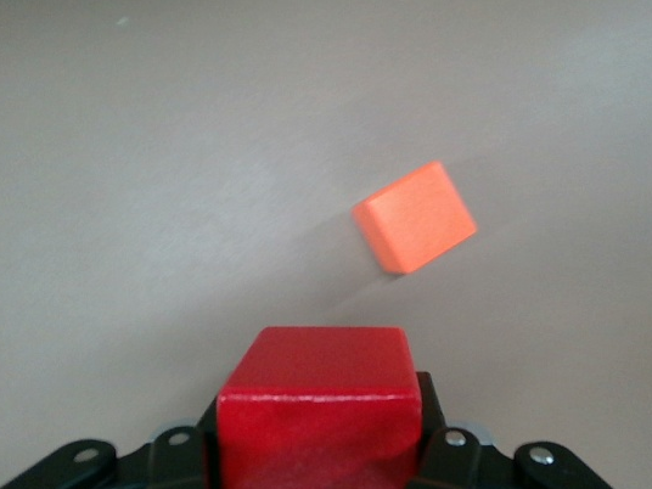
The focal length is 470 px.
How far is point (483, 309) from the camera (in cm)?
32.6
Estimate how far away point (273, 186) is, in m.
0.303
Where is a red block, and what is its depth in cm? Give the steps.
Position in the image: (319, 406)
Opposite edges: (218, 416), (420, 416)
Size in the image = 420 - 218 = 202 px
Physical size: about 5.0 cm
Distance = focal length * physical size / size in the image = 470 * 5.0 / 202 = 11.6 cm
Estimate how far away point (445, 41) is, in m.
0.340
